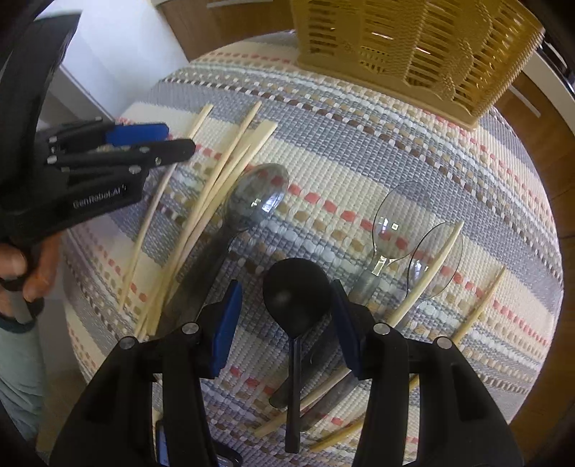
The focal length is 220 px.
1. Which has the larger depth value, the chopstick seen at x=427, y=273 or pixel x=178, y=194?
Pixel x=178, y=194
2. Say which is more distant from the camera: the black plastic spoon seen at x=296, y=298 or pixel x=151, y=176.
Pixel x=151, y=176
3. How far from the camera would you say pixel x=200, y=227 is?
14.3 cm
